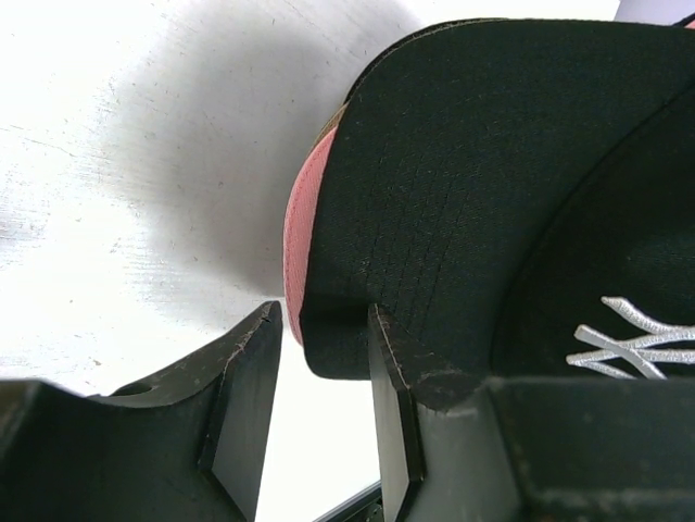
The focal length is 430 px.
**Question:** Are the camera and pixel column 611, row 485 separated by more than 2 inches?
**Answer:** No.

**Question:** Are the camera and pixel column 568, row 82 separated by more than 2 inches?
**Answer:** Yes.

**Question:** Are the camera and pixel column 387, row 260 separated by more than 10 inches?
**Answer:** No.

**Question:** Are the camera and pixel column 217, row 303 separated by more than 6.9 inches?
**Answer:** Yes.

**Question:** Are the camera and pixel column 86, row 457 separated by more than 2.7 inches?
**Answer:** No.

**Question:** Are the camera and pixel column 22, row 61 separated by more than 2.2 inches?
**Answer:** Yes.

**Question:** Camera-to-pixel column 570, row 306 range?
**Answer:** 5.3 inches.

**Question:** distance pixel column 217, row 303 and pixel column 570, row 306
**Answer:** 6.7 inches.

